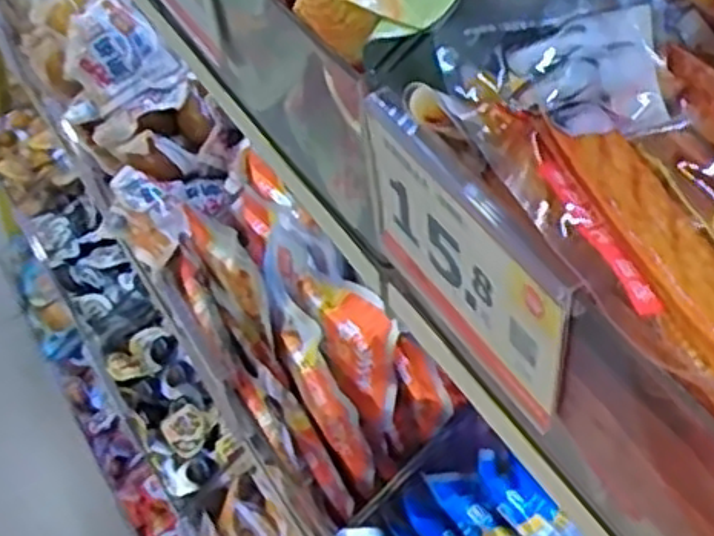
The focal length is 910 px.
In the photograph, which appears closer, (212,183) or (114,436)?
(212,183)

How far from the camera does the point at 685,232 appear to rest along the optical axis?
20.4 centimetres

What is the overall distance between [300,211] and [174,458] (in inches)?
14.11

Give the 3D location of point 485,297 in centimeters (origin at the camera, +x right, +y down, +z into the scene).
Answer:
(3.6, 0.8, 25.6)

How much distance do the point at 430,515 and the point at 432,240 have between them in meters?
0.203

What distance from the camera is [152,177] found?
24.19 inches

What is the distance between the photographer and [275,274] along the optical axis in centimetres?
47.7

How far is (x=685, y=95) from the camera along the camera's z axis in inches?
9.77

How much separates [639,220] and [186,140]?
1.632 feet

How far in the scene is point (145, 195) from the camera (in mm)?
590

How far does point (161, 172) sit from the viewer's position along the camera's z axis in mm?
618

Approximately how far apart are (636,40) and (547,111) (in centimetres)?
4.7

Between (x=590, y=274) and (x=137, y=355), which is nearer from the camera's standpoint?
(x=590, y=274)

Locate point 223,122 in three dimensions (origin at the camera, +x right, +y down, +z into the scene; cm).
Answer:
(-9.0, -9.9, 63.3)

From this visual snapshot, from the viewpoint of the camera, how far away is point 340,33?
0.282m

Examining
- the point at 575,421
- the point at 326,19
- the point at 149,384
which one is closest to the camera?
the point at 575,421

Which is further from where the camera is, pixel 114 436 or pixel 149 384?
pixel 114 436

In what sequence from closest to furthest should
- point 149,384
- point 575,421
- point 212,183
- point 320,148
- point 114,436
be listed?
point 575,421 → point 320,148 → point 212,183 → point 149,384 → point 114,436

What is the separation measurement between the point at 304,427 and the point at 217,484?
0.969ft

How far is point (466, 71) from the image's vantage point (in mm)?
258

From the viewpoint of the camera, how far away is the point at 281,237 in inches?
19.18

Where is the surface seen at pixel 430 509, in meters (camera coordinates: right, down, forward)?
(0.035, 0.115, 0.434)

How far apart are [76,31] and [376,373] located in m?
0.368
